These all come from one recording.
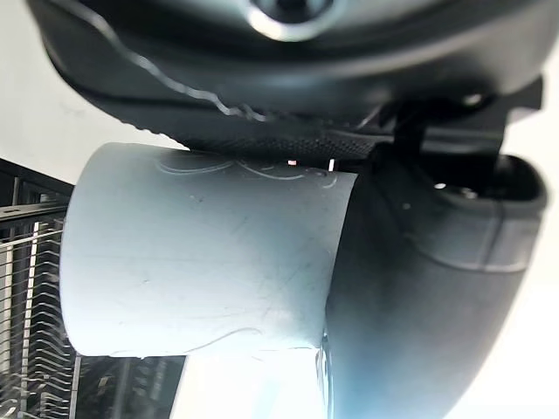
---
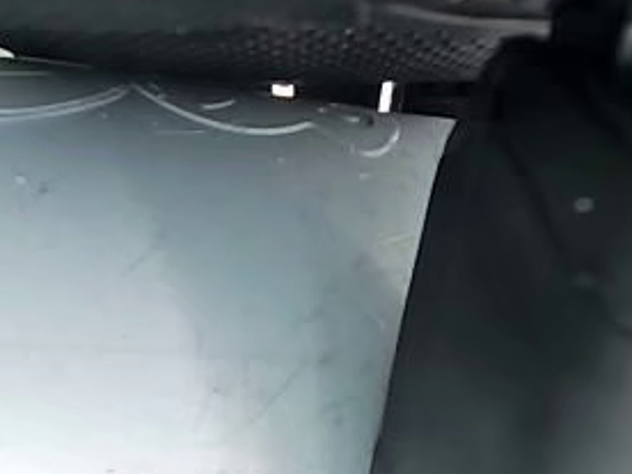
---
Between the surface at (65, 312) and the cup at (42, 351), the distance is 5 millimeters.
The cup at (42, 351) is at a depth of 75 millimeters.
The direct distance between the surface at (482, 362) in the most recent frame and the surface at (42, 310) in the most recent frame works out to 48 millimeters.
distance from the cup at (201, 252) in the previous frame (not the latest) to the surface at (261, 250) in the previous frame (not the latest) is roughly 18 millimeters
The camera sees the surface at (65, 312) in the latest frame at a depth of 75 millimeters.
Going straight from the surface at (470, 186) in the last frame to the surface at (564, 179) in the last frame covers 14 millimeters.
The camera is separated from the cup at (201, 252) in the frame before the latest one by 78 millimeters.
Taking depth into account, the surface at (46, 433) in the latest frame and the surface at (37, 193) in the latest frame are 27 millimeters apart.
